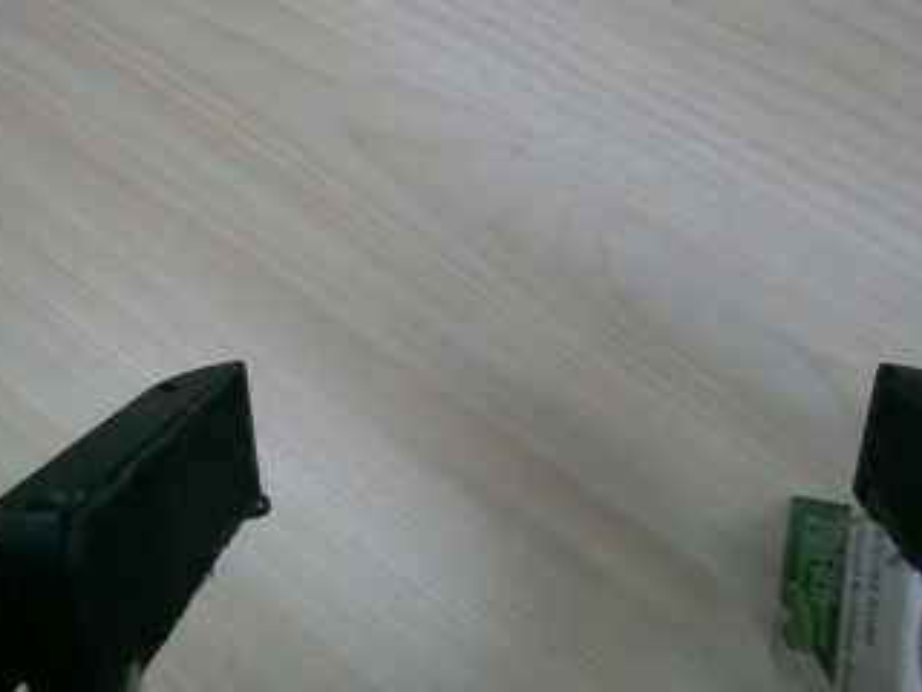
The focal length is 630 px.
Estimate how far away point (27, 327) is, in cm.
20.8
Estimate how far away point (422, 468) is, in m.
0.189
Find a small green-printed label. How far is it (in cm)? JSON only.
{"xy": [813, 563], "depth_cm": 16.7}
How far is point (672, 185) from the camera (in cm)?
19.8
